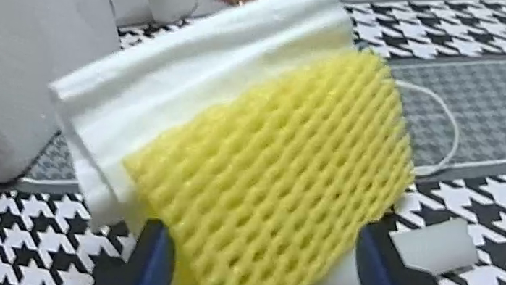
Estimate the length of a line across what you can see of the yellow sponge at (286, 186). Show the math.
Real size ≈ 6.5 cm
Opposite edges: (236, 98), (331, 265)
Size in the image = sqrt((331 - 236)^2 + (265 - 98)^2) = 192 px
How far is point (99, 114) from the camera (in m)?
0.133
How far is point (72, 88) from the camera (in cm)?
13.2
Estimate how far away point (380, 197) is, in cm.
16.3
